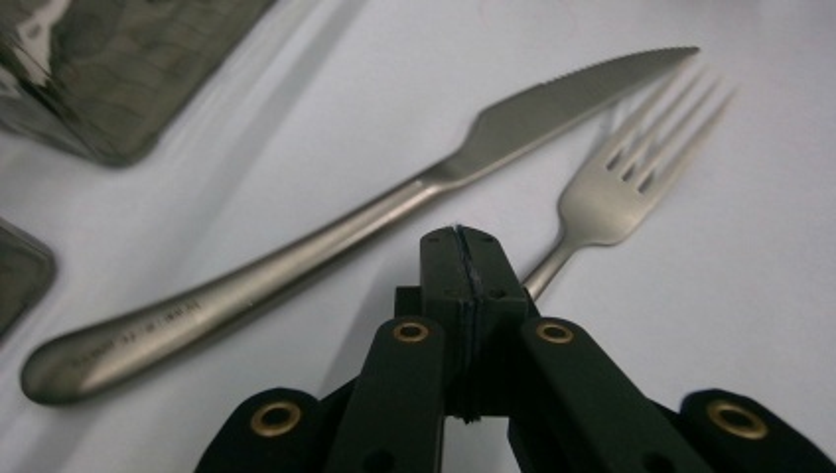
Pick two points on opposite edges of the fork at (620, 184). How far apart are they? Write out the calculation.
Physical span ≈ 2.4 cm
Endpoints: (592, 158), (650, 212)
Apparent span = √((650 − 592)² + (212 − 158)²) = 79 px
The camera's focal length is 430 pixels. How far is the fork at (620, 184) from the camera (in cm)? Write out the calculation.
Distance = focal length × physical span / apparent span = 430 × 2.4 / 79 = 13.1 cm
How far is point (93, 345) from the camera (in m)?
0.099
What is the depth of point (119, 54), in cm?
10.9
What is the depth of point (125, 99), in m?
0.115
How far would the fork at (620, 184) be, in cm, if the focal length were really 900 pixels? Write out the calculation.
Distance = focal length × physical span / apparent span = 900 × 2.4 / 79 = 27.3 cm
